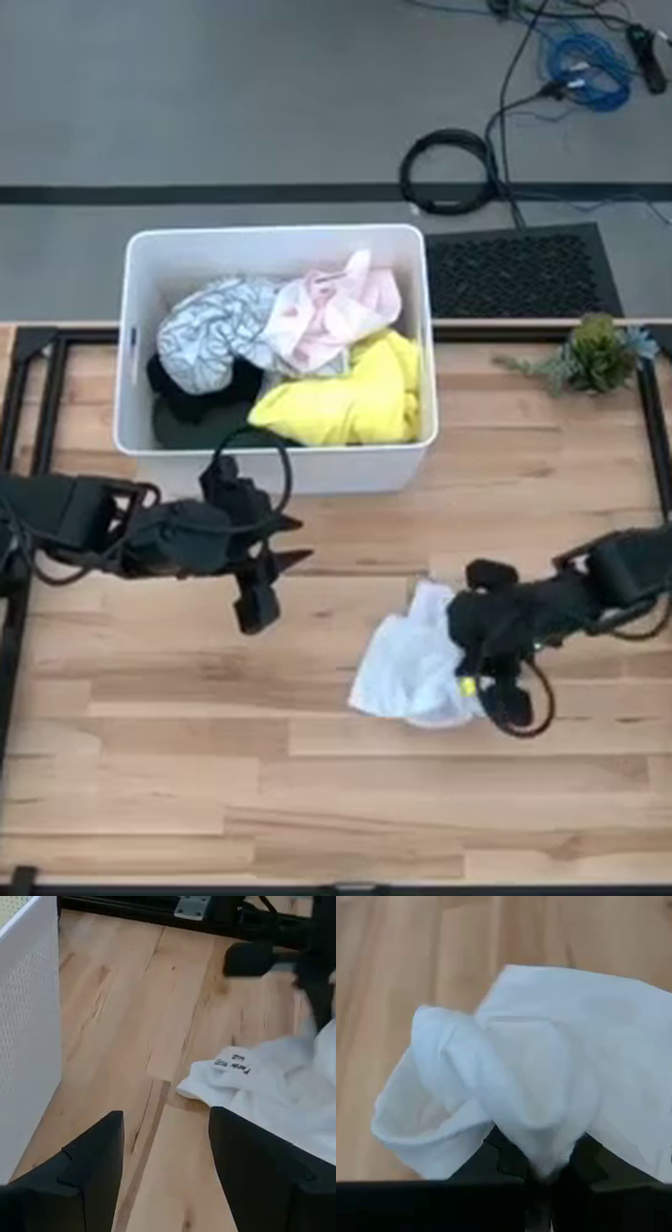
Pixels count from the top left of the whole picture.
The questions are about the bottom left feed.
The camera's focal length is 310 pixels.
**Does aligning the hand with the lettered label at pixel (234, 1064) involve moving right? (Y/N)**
Y

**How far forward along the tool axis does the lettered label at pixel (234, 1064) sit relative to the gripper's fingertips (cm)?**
Looks like 23.4 centimeters.

